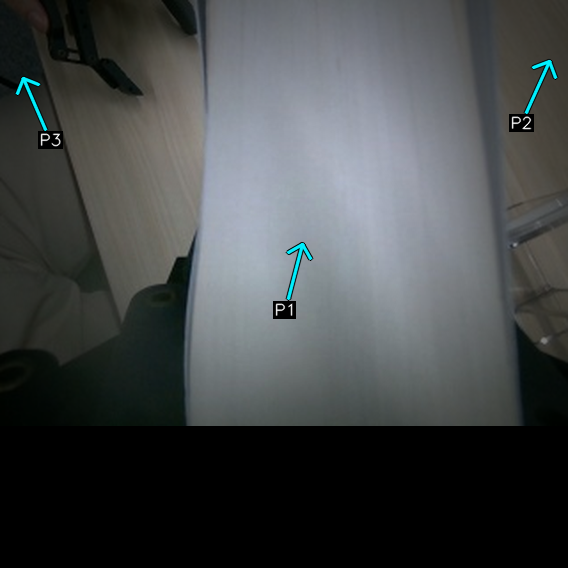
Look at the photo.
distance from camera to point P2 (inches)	15.6
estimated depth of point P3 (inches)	39.0
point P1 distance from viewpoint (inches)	2.6
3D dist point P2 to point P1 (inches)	17.6
